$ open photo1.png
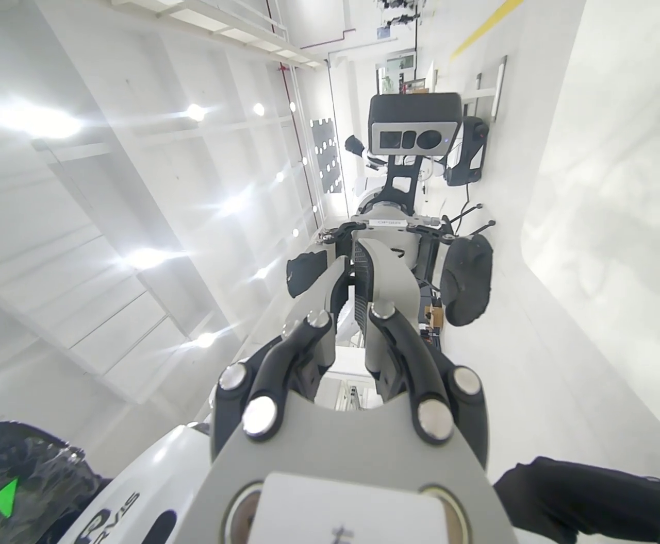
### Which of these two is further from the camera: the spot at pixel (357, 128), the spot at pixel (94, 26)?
The spot at pixel (357, 128).

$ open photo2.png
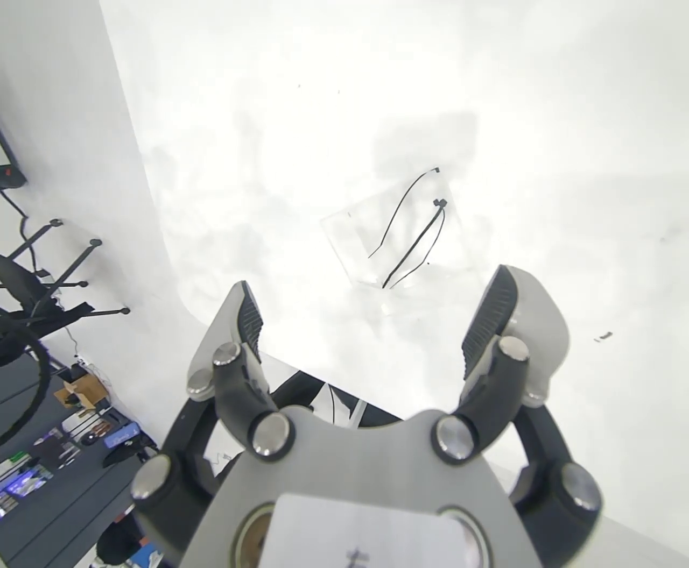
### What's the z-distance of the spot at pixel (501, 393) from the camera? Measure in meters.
It's about 0.06 m away.

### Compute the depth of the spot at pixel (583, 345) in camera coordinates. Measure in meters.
0.19 m or so.

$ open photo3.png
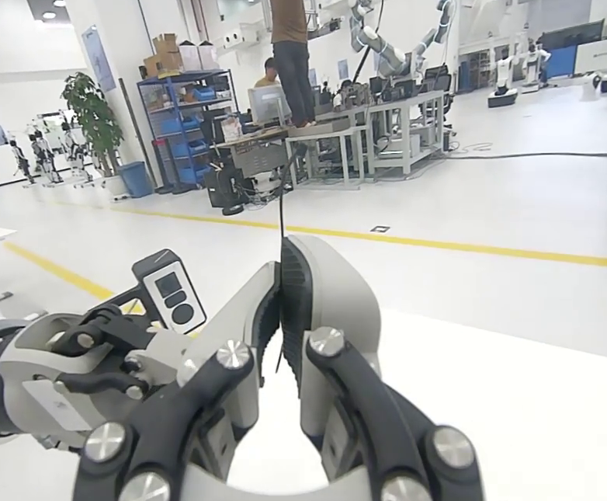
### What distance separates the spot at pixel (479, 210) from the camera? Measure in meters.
Roughly 2.78 m.

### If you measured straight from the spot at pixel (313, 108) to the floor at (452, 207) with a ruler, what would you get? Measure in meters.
Best guess: 1.93 m.

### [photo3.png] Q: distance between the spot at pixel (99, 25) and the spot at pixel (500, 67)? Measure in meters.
Close to 5.97 m.

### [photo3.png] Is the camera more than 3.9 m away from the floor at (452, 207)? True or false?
false

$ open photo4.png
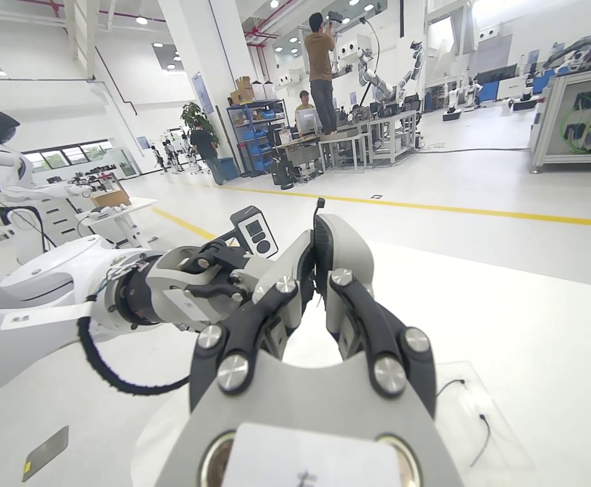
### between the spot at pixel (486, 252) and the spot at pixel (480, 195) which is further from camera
The spot at pixel (480, 195) is more distant.

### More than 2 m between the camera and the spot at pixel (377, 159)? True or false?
true

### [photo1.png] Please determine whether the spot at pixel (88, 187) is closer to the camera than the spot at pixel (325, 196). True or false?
true

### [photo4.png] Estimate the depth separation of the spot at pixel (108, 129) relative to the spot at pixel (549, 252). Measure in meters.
Roughly 4.39 m.

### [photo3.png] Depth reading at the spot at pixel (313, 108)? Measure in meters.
The spot at pixel (313, 108) sits about 3.90 m away.

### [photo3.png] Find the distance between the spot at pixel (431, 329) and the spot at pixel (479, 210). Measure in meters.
Roughly 2.55 m in a straight line.

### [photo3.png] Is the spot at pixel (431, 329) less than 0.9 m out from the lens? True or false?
true

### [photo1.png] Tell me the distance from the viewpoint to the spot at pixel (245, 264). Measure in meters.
Estimated at 5.50 m.

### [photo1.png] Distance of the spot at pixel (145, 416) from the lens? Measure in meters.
Estimated at 3.86 m.

